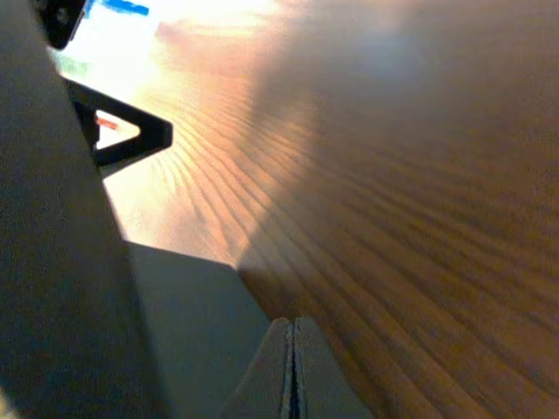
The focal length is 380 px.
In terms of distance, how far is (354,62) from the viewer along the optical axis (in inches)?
9.07

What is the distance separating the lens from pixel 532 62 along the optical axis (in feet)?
0.466

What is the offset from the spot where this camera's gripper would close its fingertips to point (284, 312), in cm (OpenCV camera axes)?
(0.1, 2.6, 12.8)

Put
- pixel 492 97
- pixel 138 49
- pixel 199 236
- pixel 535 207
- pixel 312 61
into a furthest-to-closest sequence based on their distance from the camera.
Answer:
pixel 138 49, pixel 199 236, pixel 312 61, pixel 492 97, pixel 535 207

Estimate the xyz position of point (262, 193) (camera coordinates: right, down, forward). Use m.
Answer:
(-0.012, -0.012, 0.277)

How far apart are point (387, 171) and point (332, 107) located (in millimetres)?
69

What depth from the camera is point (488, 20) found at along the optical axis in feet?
0.533

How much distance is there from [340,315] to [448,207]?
7.5 centimetres

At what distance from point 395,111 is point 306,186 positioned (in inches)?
2.79

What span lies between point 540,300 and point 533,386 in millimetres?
27

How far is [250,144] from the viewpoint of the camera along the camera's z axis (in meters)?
0.312

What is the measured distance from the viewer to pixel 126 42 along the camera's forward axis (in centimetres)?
105.7

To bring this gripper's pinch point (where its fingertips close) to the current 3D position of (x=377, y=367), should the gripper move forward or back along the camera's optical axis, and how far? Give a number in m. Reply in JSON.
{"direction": "forward", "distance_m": 0.069}

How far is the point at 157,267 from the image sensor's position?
24.0 centimetres

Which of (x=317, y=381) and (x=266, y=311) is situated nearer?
(x=317, y=381)

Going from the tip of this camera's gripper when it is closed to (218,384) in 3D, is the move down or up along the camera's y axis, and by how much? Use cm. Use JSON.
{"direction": "down", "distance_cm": 4.4}

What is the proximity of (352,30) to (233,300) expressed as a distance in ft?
0.619

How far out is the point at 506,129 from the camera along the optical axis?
14.4 cm

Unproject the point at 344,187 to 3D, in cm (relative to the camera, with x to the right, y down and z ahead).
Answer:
(3.6, -1.2, 21.0)

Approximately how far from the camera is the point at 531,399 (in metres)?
0.116

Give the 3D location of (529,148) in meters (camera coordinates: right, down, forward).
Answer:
(0.092, -0.022, 0.135)

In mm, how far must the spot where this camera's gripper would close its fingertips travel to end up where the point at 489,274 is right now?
86

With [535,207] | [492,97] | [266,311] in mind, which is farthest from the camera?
[266,311]

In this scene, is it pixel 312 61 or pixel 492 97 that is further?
pixel 312 61

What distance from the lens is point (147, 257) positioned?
244 mm

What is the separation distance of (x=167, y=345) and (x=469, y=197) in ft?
0.494

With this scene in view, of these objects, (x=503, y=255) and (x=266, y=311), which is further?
(x=266, y=311)
